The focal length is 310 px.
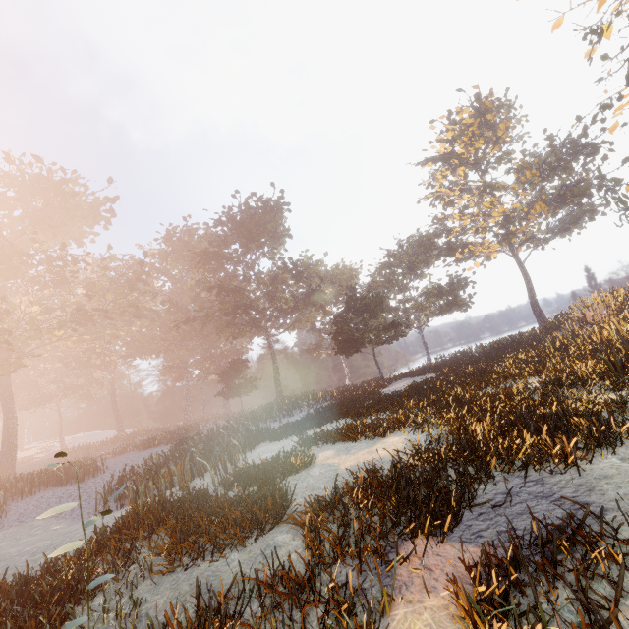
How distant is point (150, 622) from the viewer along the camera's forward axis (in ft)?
12.2

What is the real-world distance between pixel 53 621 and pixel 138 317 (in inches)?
1526

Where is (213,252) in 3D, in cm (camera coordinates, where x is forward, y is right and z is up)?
(3922, -1256, 778)

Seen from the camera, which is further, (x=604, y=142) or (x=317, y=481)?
(x=604, y=142)

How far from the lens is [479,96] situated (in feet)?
135

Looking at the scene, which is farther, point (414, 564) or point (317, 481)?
point (317, 481)

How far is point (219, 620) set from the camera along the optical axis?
3.59 metres

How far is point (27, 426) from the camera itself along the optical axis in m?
77.3

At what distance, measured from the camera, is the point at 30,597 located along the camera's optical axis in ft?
17.7

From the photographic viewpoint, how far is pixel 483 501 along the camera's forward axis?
4.73m

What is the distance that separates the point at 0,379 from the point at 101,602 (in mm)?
41043

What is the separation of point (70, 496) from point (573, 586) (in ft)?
75.5

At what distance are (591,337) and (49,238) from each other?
170ft

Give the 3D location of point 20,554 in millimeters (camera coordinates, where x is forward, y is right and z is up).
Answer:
(8547, -7999, -6530)

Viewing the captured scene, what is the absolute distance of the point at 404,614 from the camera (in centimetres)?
320

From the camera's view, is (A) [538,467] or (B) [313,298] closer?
(A) [538,467]

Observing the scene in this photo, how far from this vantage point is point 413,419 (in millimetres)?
10453

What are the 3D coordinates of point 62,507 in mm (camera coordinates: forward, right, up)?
(3830, -3070, -2352)

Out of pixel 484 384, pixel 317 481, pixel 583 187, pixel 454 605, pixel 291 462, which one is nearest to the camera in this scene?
pixel 454 605

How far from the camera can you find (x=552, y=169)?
35.1 m

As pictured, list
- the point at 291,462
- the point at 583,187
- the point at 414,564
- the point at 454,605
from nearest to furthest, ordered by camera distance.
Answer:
the point at 454,605 → the point at 414,564 → the point at 291,462 → the point at 583,187

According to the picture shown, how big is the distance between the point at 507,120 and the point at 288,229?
29.8 m

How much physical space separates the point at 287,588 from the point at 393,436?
6.21 meters
